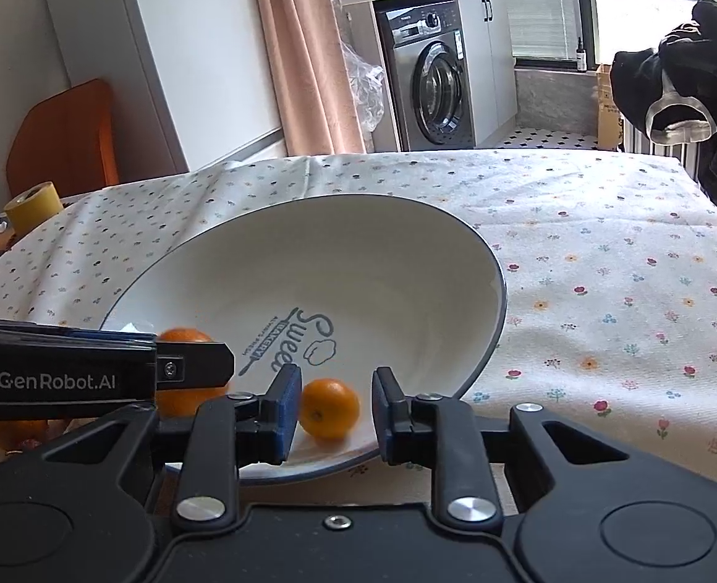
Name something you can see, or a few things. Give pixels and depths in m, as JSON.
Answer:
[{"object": "smaller orange", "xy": [329, 408], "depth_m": 0.154}]

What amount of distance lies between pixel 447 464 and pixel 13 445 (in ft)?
0.773

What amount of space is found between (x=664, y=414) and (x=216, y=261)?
0.261 m

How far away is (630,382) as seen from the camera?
17.9cm

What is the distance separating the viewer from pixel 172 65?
0.890 m

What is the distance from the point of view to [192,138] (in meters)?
0.990

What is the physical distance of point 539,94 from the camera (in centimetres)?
236.8

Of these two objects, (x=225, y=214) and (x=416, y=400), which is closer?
(x=416, y=400)

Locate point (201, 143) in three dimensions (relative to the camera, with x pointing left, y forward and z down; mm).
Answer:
(373, 1013, -349)

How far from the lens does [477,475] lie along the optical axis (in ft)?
0.221

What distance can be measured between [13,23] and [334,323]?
1.442 m

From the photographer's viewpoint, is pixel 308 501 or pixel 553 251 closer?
pixel 308 501

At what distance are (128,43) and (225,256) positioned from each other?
0.902m

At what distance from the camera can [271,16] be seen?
1.032m

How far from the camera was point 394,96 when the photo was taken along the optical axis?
1546 mm

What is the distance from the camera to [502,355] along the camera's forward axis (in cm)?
21.3

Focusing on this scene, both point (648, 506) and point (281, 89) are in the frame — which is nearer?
point (648, 506)

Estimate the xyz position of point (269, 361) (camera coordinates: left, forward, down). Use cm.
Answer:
(4.5, 23.2, 3.6)
